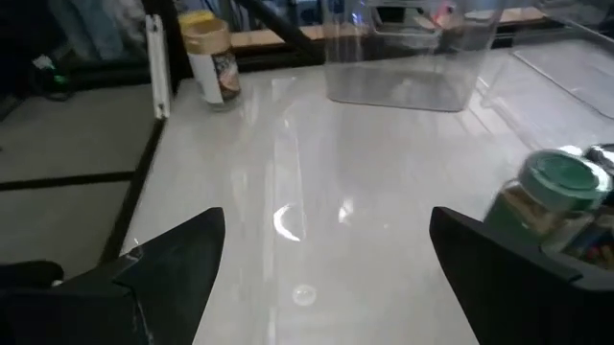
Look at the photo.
The green-lidded jar seen at (555, 187), left or right of the fingertips, and how much in centimetres? Digits only. Count right as positive.
+14.4
How far ahead, along the approach direction, is the green-lidded jar seen at (555, 187) from the gripper fingers in centimetres? Digits only.
7.9
